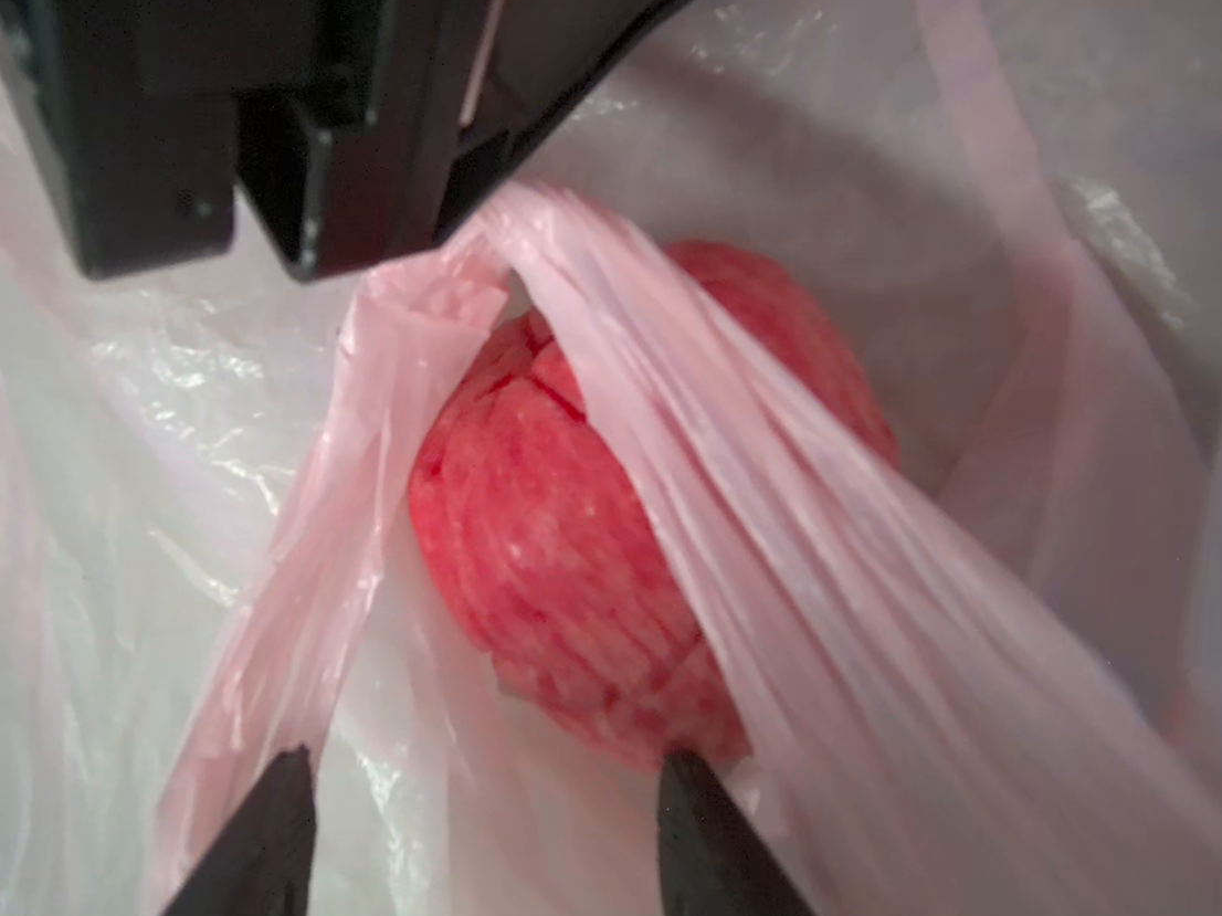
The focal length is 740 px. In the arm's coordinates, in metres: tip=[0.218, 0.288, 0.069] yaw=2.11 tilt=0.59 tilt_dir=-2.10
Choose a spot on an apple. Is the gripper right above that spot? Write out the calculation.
Apple: pixel (554, 537)
Going straight down, the gripper lands at: (557, 725)
Gap right in the image: about 0.002 m
Gap up in the image: about 0.028 m
Image right, in the arm's axes = (cos(yaw), sin(yaw)) = (cos(2.11), sin(2.11)) = (-0.513, 0.858)
Image up, in the arm's axes = (-sin(yaw), cos(yaw)) = (-0.858, -0.513)
Move = gap right * image right + gap up * image up = 0.002 * (-0.513, 0.858) + 0.028 * (-0.858, -0.513) = (-0.025, -0.013) m
Target = tip + move = (0.218, 0.288) + (-0.025, -0.013) = (0.193, 0.275) m
Length of the move = sqrt((-0.025)^2 + (-0.013)^2) = 0.028 m
Lined up (within 0.02 m)? 0.028 >= 0.02, so no
